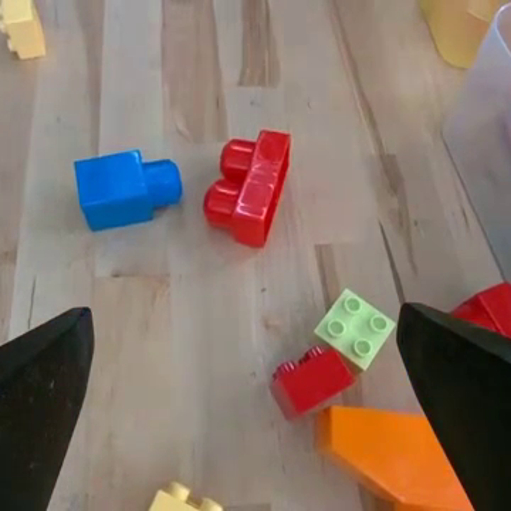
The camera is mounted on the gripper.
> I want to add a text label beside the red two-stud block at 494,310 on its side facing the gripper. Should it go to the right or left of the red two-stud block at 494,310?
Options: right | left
left
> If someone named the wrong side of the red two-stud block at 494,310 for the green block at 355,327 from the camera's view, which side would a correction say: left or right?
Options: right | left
left
